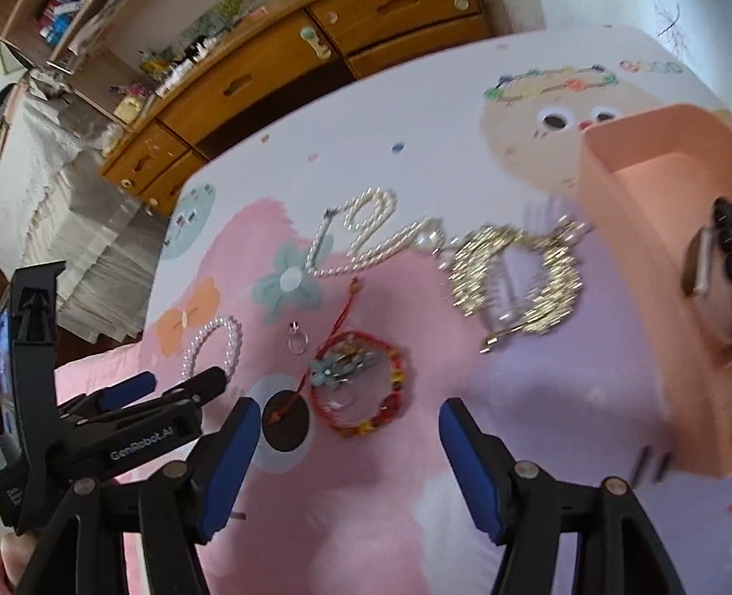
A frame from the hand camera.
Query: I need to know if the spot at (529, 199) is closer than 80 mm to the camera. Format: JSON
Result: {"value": false}
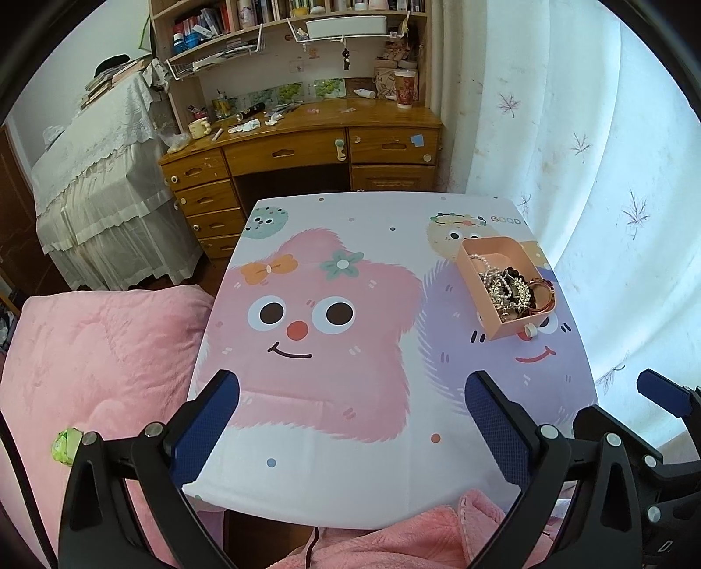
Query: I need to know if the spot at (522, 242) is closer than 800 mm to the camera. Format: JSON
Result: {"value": true}
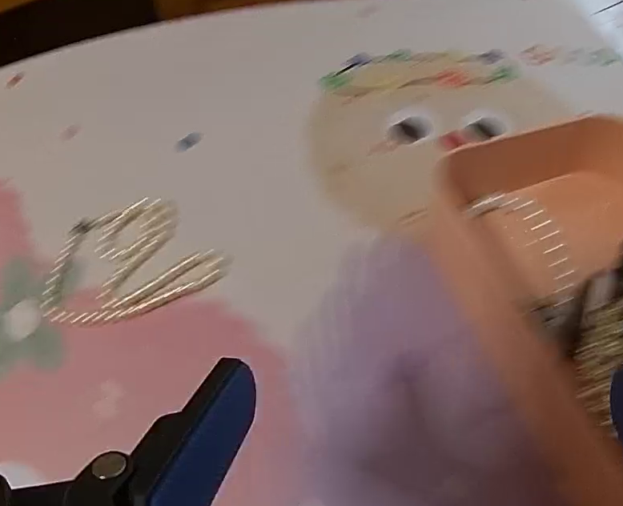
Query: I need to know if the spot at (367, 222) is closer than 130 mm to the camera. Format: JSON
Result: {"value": false}
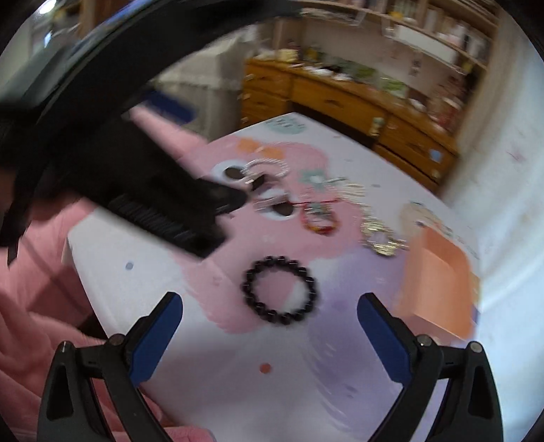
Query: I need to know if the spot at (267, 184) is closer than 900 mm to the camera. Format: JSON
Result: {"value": true}
